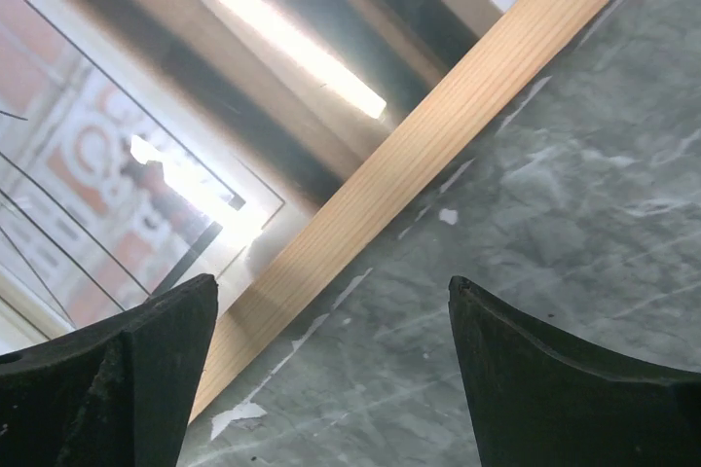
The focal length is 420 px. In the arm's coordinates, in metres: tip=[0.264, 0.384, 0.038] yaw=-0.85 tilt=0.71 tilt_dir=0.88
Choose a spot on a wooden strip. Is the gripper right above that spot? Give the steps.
Wooden strip: pixel (533, 31)
Where the gripper would land: (335, 277)
Error right in the picture ~ 0.066 m
Error up in the picture ~ 0.086 m
Picture right, in the arm's axes = (cos(yaw), sin(yaw)) = (cos(-0.85), sin(-0.85)) = (0.660, -0.751)
Picture up, in the arm's axes = (-sin(yaw), cos(yaw)) = (0.751, 0.660)
Move = error right * picture right + error up * picture up = 0.066 * (0.660, -0.751) + 0.086 * (0.751, 0.660) = (0.108, 0.007) m
Target = tip + move = (0.264, 0.384) + (0.108, 0.007) = (0.372, 0.391) m
Distance to move = sqrt(0.108**2 + 0.007**2) = 0.108 m
Lined up (within 0.02 m)? 0.108 >= 0.02, so no
